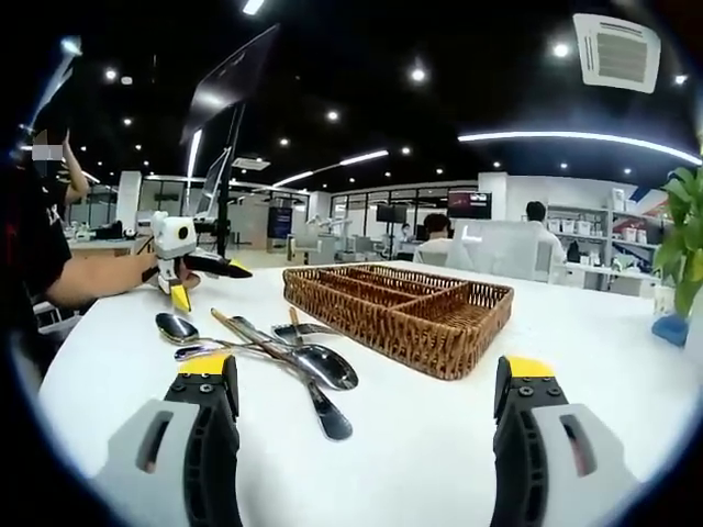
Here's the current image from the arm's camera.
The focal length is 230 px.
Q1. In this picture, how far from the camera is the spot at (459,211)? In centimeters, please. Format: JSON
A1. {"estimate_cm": 295.2}

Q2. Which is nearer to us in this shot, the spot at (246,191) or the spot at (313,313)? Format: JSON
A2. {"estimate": "spot at (313,313)"}

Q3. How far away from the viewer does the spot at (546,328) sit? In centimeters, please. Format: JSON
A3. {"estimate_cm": 28.7}

